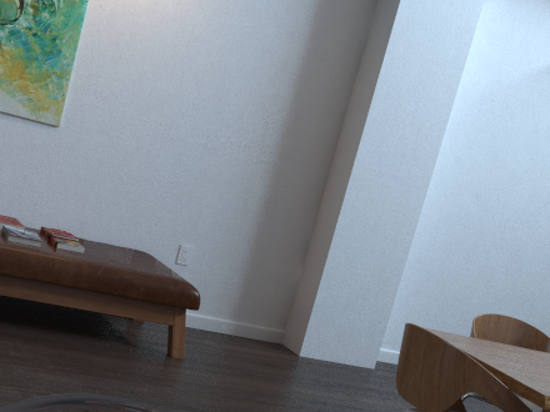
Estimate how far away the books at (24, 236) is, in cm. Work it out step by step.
Edge pixels: (1, 230), (42, 240)
Actual span ≈ 23.3 cm
Span in pixels = √((42 - 1)² + (240 - 230)²) = 42 px
Focal length ≈ 1110 px
Depth = focal length × actual span / span in pixels = 1110 × 23.3 / 42 = 615.8 cm
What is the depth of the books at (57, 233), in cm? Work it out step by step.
Edge pixels: (40, 230), (79, 239)
Actual span ≈ 23.7 cm
Span in pixels = √((79 - 40)² + (239 - 230)²) = 40 px
Depth = focal length × actual span / span in pixels = 1110 × 23.7 / 40 = 657.7 cm
